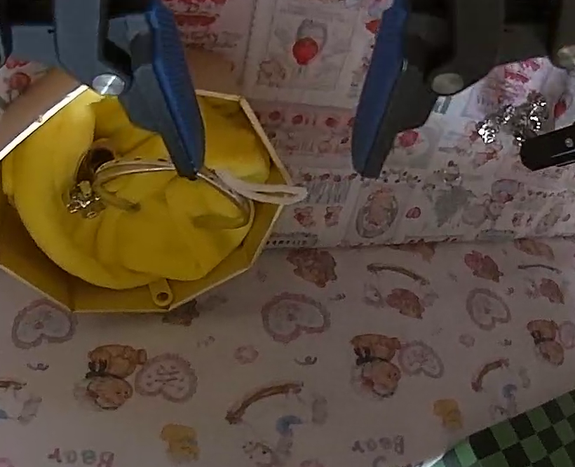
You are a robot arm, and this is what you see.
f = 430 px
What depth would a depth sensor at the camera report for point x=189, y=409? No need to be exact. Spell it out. eighteen centimetres
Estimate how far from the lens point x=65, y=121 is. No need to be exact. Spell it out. fourteen centimetres
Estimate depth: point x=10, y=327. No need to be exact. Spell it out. eighteen centimetres
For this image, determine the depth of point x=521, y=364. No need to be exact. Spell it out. twenty-three centimetres
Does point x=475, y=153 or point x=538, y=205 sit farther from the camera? point x=538, y=205
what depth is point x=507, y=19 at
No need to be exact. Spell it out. seven centimetres
